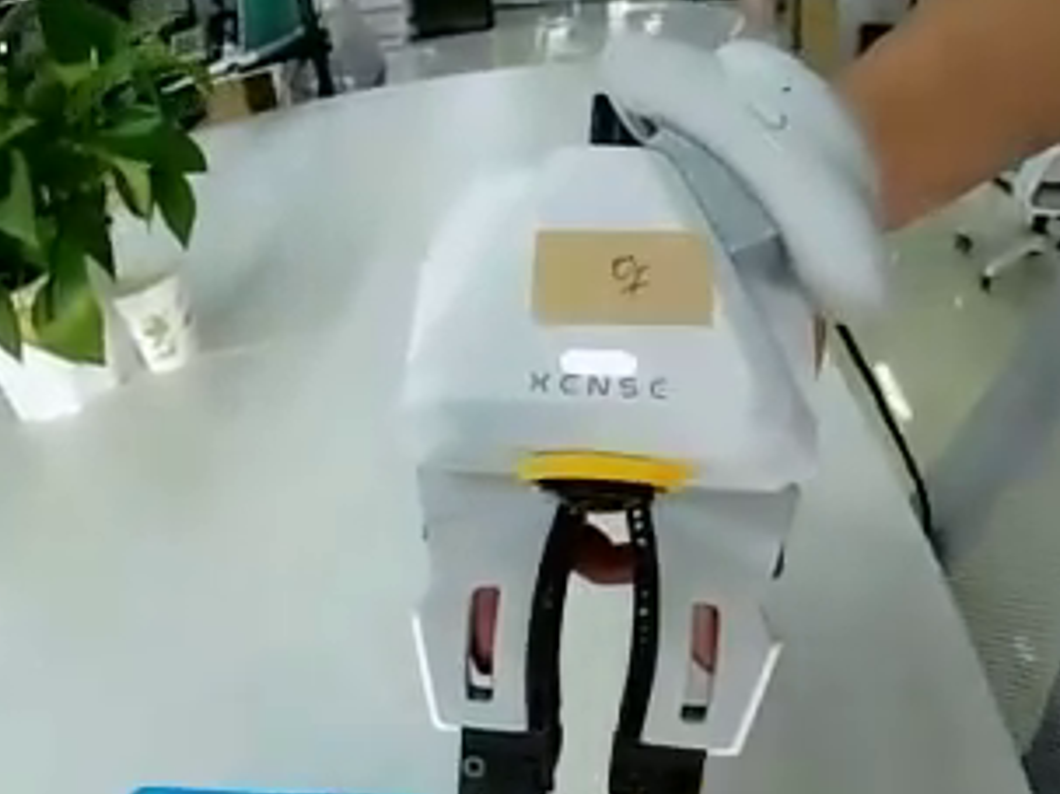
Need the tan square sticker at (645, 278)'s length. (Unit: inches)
1.0 in
